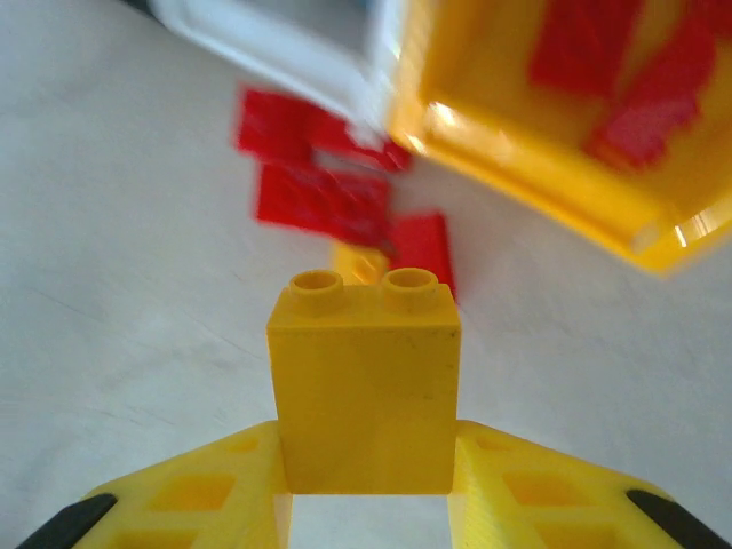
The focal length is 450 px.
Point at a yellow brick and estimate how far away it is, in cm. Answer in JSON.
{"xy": [364, 357], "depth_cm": 7.4}
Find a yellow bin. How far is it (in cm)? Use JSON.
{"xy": [469, 111], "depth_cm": 16.5}
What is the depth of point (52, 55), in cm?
27.4
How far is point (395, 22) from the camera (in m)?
0.154
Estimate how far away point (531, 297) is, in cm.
21.6
